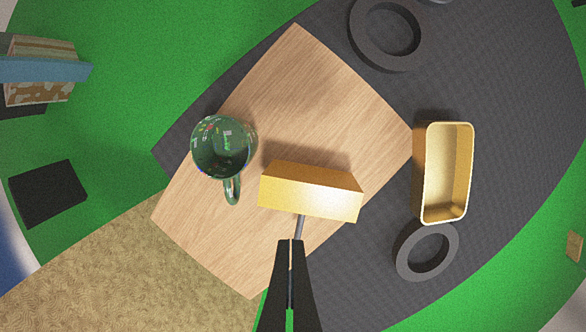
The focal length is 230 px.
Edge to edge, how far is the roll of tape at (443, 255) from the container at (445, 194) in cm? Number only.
0.7

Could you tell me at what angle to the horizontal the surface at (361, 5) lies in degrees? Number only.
0

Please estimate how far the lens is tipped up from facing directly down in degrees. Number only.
14

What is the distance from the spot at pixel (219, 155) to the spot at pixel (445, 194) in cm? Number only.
33.4

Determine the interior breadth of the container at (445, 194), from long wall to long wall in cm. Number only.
7.3

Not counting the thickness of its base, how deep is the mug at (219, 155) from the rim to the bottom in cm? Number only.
5.1

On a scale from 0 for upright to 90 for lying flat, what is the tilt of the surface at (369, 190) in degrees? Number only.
90

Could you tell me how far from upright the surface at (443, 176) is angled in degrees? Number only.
90

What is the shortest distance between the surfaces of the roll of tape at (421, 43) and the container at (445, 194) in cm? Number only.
6.7

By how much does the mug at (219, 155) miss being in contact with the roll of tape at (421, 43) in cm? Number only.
16.0

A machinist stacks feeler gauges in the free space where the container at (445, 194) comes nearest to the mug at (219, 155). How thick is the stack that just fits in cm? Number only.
20.2

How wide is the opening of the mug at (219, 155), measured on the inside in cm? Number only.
7.0

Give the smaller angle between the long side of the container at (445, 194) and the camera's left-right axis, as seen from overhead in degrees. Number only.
85

